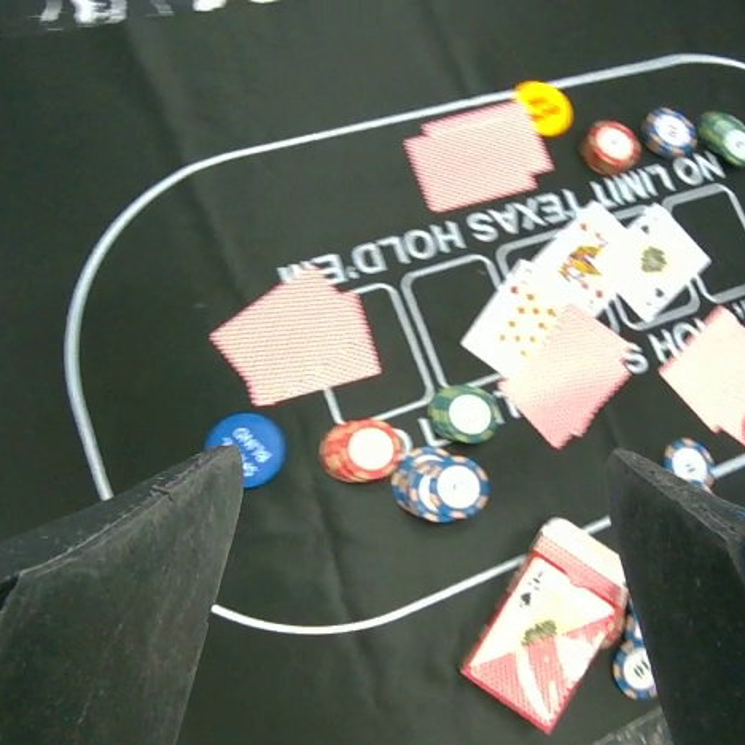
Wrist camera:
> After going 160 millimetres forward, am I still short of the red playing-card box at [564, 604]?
no
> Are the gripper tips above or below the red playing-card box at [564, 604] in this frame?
above
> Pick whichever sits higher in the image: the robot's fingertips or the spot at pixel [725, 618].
the robot's fingertips
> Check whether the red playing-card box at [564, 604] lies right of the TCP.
yes
